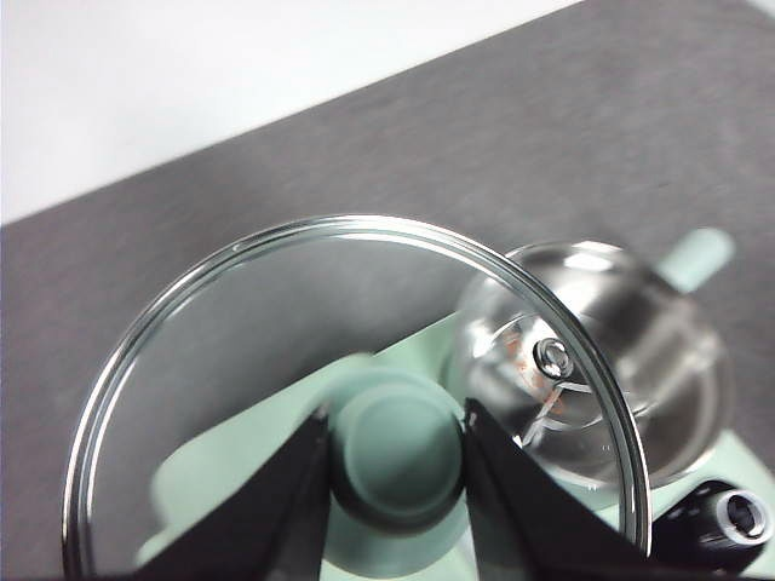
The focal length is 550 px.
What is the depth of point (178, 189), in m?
0.545
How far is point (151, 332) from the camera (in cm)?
15.7
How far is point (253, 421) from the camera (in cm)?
34.5
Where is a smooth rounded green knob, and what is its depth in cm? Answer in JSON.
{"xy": [396, 435], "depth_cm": 10.7}
